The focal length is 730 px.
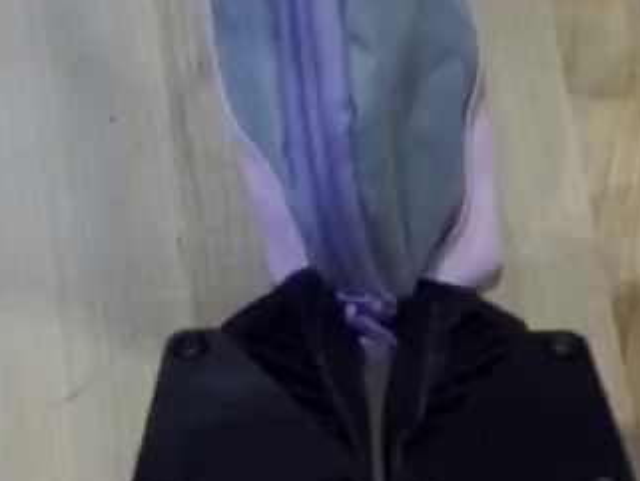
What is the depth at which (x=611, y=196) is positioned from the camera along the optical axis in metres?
0.236

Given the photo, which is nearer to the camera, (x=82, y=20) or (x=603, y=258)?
(x=603, y=258)

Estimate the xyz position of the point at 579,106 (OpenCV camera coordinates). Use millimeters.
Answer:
(88, -45, 241)

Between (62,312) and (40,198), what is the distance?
41 millimetres

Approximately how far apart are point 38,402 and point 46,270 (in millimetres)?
44

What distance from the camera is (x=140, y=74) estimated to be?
262 mm

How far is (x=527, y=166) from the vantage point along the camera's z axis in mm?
241

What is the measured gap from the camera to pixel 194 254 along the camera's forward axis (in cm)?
25.2

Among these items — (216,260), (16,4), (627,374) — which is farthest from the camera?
(16,4)

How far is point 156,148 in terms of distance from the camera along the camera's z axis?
25.8 cm

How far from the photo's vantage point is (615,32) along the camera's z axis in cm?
24.2

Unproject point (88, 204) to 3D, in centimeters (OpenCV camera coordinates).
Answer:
(-8.0, -1.2, 25.9)

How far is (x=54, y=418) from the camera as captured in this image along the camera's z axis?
0.252 meters

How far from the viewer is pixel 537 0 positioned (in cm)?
24.7

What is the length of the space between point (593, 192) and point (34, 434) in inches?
8.00

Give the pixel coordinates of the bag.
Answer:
(345, 66)

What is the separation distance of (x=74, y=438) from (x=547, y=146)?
0.610 ft
